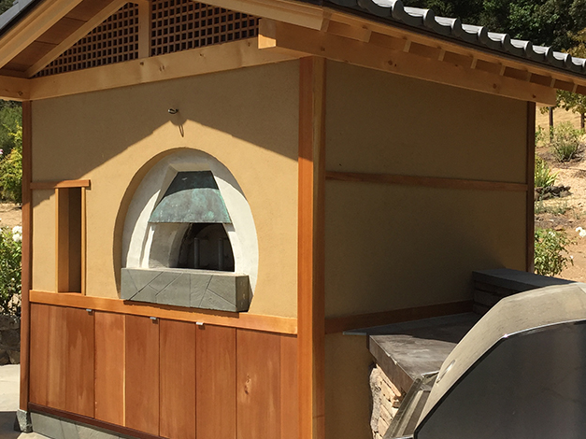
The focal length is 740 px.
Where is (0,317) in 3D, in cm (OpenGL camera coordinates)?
(-430, -144, -1060)

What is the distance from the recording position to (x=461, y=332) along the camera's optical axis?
596 cm

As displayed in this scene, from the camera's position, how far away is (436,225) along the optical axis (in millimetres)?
6727

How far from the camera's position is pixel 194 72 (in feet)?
20.7

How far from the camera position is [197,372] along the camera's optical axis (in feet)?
21.0

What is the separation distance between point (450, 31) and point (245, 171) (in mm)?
1922

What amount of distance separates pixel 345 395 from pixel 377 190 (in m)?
1.68

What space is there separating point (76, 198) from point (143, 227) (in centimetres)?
129

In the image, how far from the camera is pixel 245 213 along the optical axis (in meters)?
6.17

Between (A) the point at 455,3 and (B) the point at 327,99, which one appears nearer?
(B) the point at 327,99

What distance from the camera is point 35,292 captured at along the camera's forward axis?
25.8 feet

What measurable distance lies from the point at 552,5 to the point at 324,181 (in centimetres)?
2485

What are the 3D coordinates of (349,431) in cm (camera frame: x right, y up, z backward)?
(44, -166, -585)

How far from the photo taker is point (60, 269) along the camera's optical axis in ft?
25.1

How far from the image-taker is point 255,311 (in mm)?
6017

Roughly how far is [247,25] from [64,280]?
3435 mm

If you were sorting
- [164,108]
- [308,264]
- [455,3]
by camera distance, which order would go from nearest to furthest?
[308,264]
[164,108]
[455,3]

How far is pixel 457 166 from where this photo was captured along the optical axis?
22.9 feet

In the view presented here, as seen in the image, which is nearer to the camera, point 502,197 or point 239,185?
point 239,185

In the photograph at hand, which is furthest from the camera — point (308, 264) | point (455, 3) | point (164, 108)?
point (455, 3)

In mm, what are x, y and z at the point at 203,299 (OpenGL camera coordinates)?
(-774, -686, -6296)

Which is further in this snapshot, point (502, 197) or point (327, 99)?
point (502, 197)

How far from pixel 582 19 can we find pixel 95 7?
76.6ft
